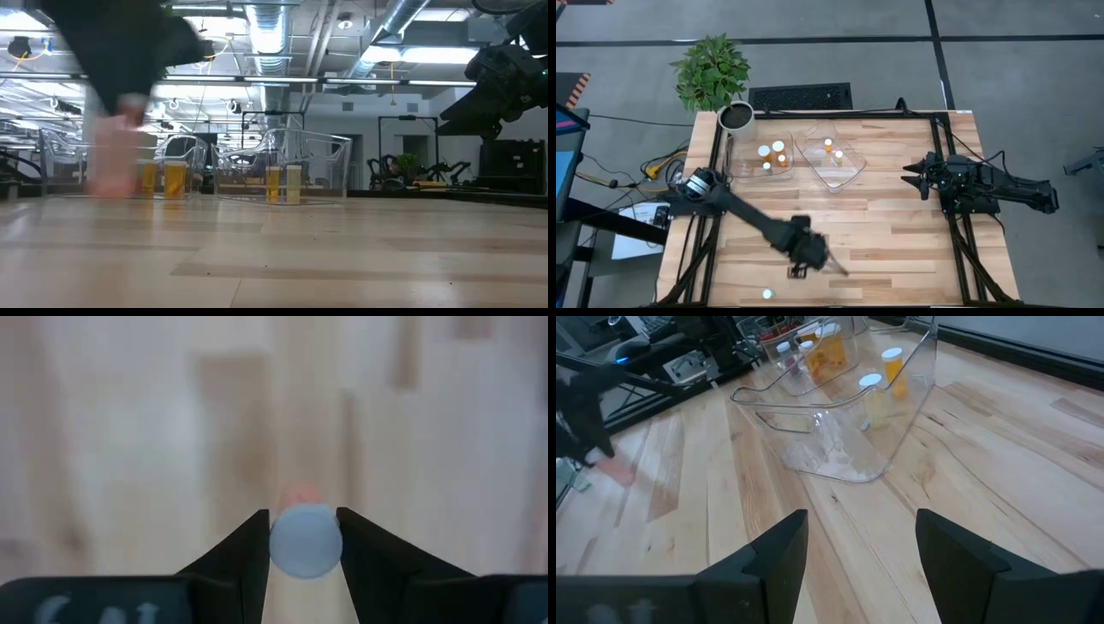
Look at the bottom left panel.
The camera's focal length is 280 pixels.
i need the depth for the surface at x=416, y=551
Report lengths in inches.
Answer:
2.7 in
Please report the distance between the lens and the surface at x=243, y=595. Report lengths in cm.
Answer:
6.2 cm
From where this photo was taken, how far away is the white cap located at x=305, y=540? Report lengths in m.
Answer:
0.092 m
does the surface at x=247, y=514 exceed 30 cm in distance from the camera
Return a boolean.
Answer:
false
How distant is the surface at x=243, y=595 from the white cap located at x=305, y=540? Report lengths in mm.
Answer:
34 mm
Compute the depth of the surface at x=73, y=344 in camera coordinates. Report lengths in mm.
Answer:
168 mm
